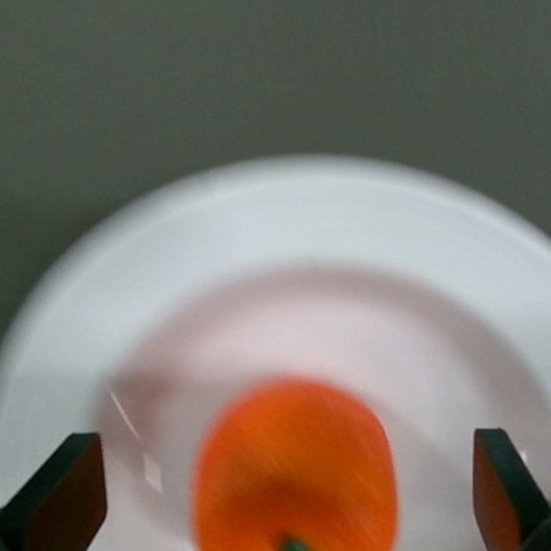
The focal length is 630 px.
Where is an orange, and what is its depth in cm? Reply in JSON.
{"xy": [295, 504], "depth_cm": 18.5}
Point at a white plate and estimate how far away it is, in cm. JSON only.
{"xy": [370, 276], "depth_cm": 20.7}
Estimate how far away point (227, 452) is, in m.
0.20
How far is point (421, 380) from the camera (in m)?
0.22
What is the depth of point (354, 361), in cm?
22.3
